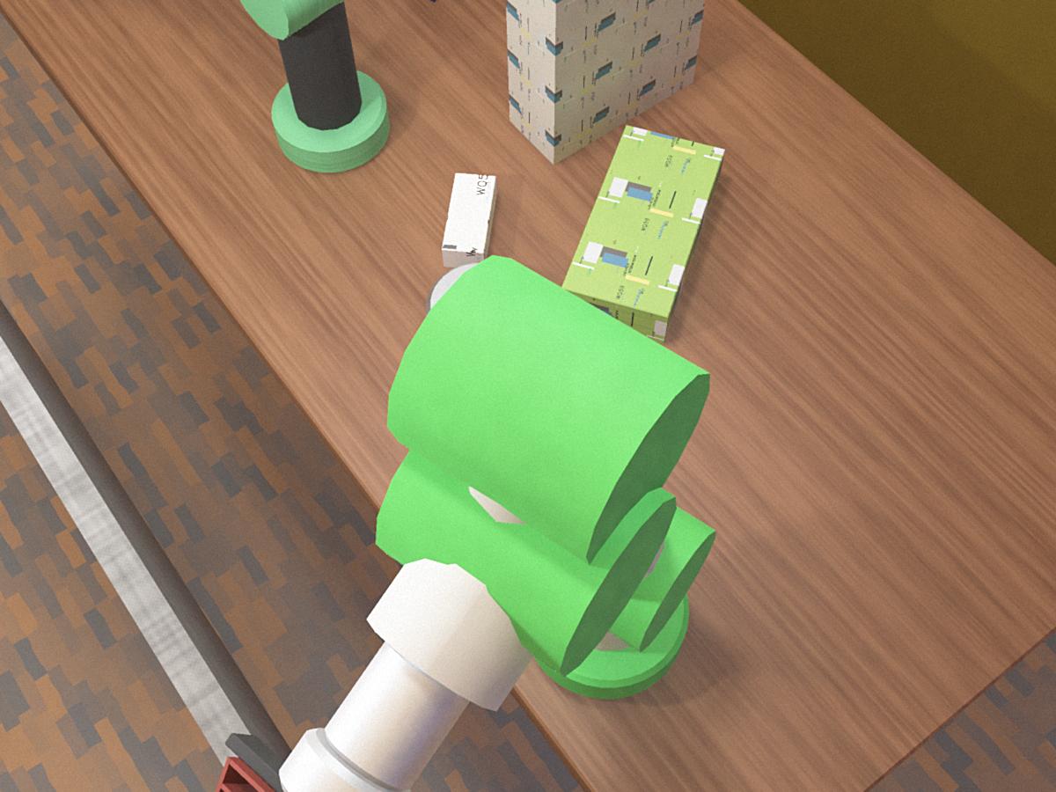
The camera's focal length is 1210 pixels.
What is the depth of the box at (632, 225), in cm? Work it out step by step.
Physical span ≈ 9.1 cm
Endpoints: (591, 212), (696, 247)
Span in the image = √((696 − 591)² + (247 − 212)²) = 111 px
Distance from the camera = focal length × physical span / span in the image = 1210 × 9.1 / 111 = 99.2 cm
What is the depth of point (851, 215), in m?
1.055
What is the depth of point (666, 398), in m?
0.435
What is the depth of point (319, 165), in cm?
107.2
